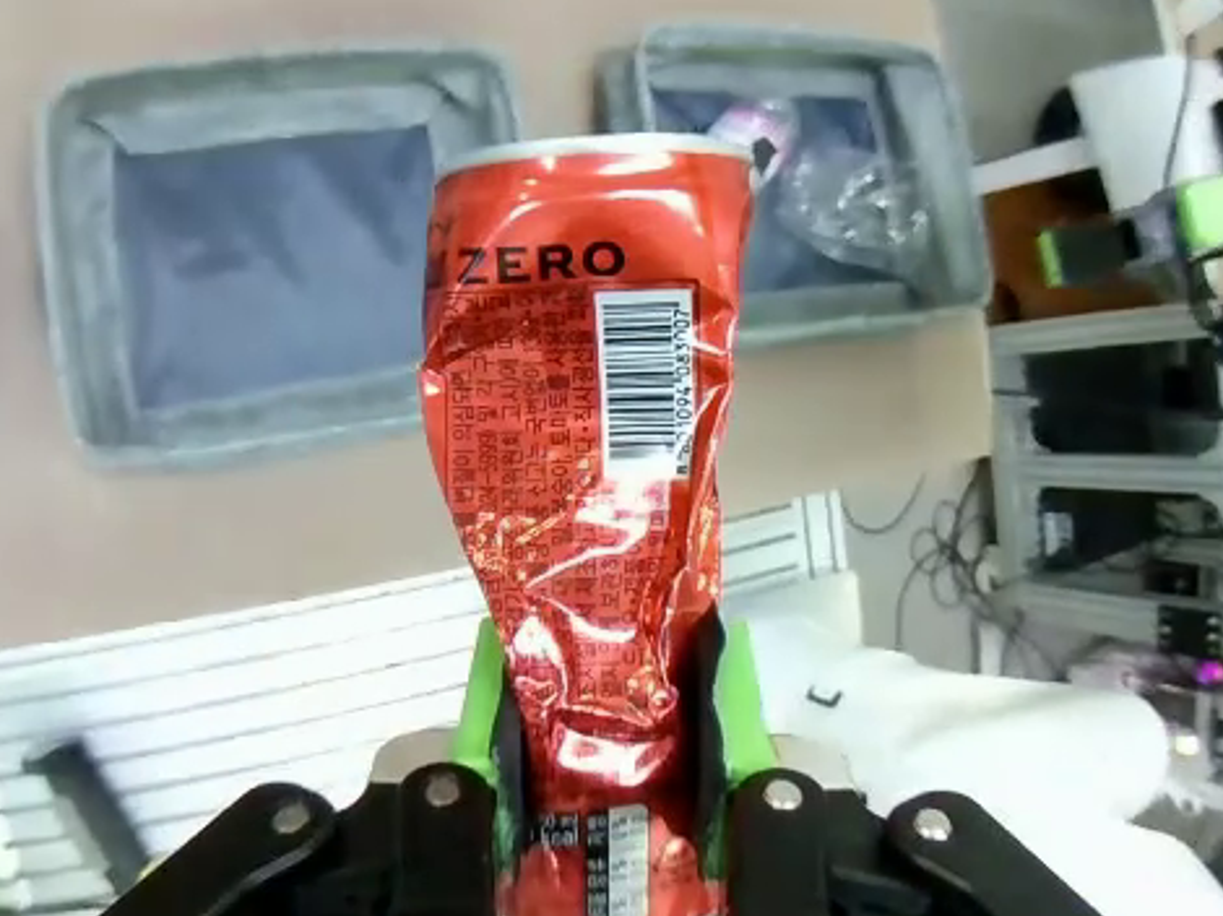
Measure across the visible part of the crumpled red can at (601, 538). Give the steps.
True span ≈ 3.8 cm
Edges: (457, 533), (720, 543)
Span in pixels = √((720 − 457)² + (543 − 533)²) = 263 px
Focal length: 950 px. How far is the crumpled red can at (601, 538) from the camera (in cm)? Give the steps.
Depth = focal length × true span / span in pixels = 950 × 3.8 / 263 = 13.7 cm
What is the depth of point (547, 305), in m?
0.128
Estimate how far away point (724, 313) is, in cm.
13.2
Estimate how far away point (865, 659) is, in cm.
71.7
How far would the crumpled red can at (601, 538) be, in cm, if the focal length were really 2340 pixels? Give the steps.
Depth = focal length × true span / span in pixels = 2340 × 3.8 / 263 = 33.8 cm
